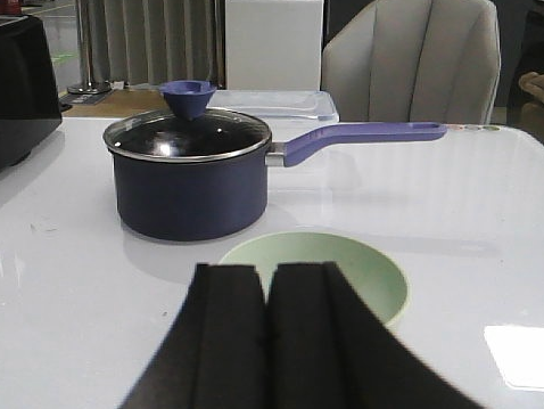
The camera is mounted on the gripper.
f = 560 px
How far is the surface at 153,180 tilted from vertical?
approximately 6 deg
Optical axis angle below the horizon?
approximately 25 deg
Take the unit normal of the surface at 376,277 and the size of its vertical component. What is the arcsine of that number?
approximately 21 deg
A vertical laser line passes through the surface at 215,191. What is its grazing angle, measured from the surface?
approximately 3 deg
